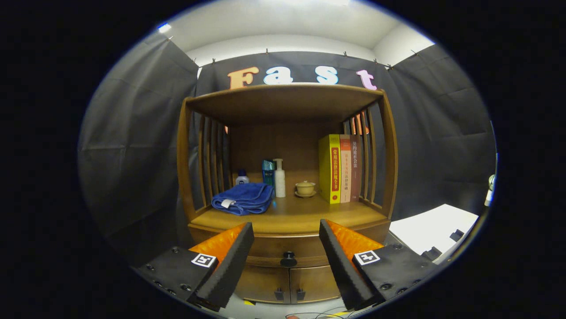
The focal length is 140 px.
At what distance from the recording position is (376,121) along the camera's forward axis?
937mm

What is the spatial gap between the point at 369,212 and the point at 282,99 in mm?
461

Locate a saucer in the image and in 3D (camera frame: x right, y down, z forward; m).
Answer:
(305, 194), at (0.073, 0.135, 0.567)

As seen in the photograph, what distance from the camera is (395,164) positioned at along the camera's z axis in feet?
0.946

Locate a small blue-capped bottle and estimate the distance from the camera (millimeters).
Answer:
[242, 177], 611 millimeters

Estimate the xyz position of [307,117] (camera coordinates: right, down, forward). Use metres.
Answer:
(0.086, -0.231, 0.573)

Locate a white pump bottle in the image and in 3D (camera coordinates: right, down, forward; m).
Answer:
(279, 178), at (-0.030, 0.062, 0.600)

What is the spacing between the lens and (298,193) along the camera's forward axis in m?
0.581

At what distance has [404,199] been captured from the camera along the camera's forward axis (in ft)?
3.115

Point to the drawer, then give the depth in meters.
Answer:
(285, 247), 0.290 meters

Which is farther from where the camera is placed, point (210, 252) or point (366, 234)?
point (366, 234)

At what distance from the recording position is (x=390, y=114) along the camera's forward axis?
29.6 cm

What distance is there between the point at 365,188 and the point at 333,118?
36.0 centimetres

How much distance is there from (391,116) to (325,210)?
1.232 feet

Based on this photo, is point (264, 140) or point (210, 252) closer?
point (210, 252)

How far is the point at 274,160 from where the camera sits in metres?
0.608

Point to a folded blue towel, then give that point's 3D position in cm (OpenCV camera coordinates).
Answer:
[242, 199], at (-13.3, 11.7, 41.3)

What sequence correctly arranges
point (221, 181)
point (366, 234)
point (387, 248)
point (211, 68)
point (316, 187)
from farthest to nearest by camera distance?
point (211, 68)
point (316, 187)
point (221, 181)
point (366, 234)
point (387, 248)

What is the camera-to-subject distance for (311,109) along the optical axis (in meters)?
0.476

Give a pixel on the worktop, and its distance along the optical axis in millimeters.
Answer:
[300, 215], 397 millimeters

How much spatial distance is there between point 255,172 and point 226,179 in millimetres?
137

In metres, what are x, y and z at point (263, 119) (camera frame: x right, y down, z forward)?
(-0.098, -0.221, 0.575)

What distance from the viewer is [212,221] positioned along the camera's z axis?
334 mm
